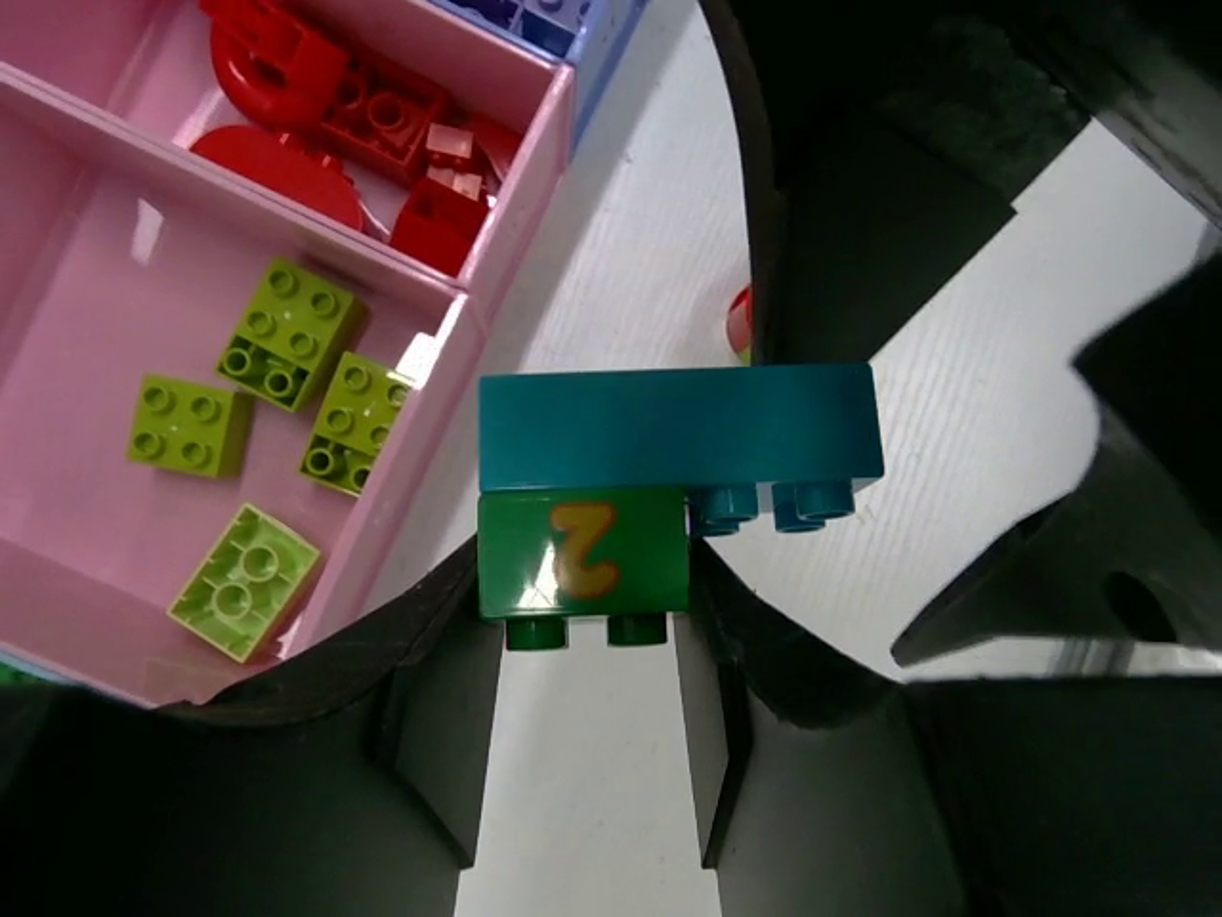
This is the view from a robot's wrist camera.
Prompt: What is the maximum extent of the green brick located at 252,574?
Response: 4.7 centimetres.

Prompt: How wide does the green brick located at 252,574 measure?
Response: 3.3 centimetres.

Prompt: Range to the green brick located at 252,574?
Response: 26.0 centimetres.

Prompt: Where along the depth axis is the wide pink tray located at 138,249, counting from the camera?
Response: 27.6 centimetres.

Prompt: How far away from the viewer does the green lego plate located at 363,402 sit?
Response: 26.4 centimetres.

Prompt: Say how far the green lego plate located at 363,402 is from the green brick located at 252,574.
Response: 7.1 centimetres.

